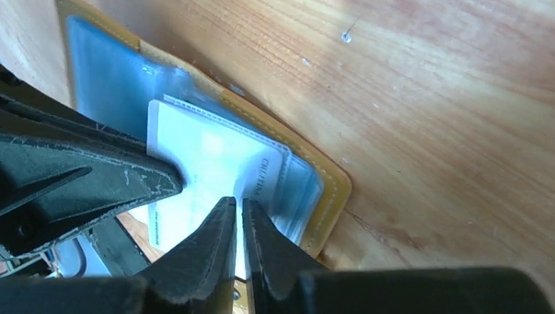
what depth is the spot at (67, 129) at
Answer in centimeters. 15
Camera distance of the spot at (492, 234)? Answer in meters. 0.10
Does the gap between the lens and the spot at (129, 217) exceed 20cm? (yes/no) Yes.
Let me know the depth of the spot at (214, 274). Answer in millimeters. 77
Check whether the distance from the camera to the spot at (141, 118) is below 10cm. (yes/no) No.
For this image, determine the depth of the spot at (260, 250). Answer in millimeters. 91
